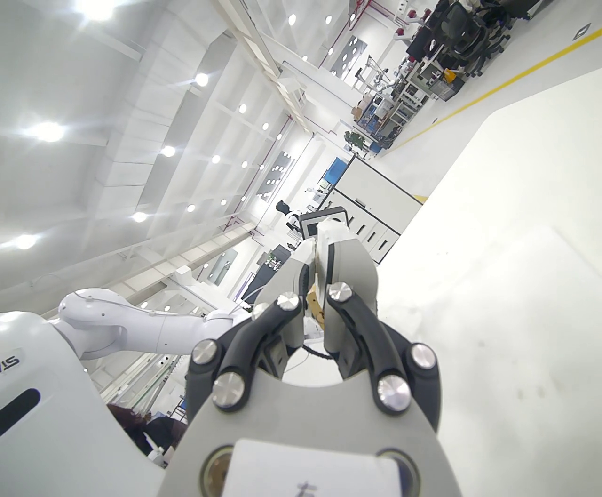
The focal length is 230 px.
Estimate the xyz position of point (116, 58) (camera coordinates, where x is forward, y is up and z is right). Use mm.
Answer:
(2443, 2187, -2273)

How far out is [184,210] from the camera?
5202 millimetres

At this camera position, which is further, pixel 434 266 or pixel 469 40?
pixel 469 40

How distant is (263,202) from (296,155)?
1.681 metres

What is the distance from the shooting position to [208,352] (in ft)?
0.231

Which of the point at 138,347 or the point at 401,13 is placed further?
the point at 401,13

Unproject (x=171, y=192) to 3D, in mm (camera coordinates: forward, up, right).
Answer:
(4585, 980, -2754)

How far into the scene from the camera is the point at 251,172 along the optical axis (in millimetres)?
6696

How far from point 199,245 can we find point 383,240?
222.88 inches

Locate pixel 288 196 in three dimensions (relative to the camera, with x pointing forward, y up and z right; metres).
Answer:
(6.675, 1.264, -0.441)

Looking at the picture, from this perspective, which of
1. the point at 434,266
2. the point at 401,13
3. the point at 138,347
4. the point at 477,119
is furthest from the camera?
the point at 401,13

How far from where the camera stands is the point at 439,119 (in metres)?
3.735

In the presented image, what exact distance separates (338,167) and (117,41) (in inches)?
120.49

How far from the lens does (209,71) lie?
12.434ft

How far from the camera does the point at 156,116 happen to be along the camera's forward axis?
10.988ft

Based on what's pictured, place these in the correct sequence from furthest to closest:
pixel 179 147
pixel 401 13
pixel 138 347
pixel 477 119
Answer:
pixel 401 13 → pixel 179 147 → pixel 477 119 → pixel 138 347

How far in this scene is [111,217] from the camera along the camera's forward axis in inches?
143.74

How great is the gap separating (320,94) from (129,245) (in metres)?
5.465

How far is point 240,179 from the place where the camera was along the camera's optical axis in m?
6.454

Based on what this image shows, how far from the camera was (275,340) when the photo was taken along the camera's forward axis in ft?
0.264

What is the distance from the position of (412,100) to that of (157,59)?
5.161 m

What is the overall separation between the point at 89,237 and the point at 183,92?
284.8 cm

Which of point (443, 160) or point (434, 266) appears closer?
point (434, 266)
